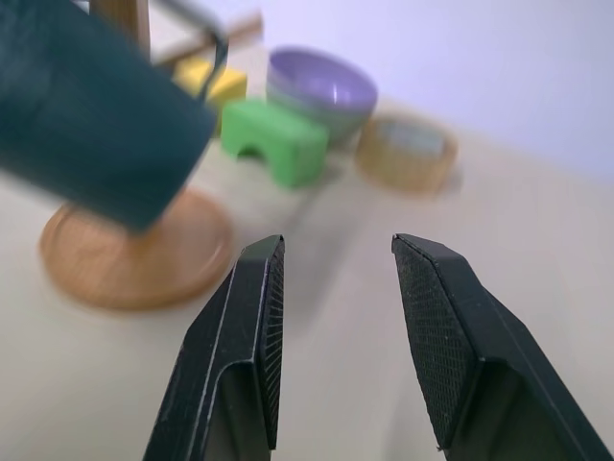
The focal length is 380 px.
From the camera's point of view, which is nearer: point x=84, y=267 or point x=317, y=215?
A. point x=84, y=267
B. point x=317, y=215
A. point x=84, y=267
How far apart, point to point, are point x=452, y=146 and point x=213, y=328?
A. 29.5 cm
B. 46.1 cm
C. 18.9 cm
B. 46.1 cm
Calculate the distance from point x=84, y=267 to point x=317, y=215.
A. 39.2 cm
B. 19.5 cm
B. 19.5 cm
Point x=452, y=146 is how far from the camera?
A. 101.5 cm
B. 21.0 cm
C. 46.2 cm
C. 46.2 cm
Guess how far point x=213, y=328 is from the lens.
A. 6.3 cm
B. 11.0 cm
A. 6.3 cm
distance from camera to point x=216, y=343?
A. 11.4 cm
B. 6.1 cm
B. 6.1 cm
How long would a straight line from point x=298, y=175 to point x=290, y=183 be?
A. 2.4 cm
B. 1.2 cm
B. 1.2 cm
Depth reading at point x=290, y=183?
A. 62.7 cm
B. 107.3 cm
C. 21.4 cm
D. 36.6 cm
D. 36.6 cm
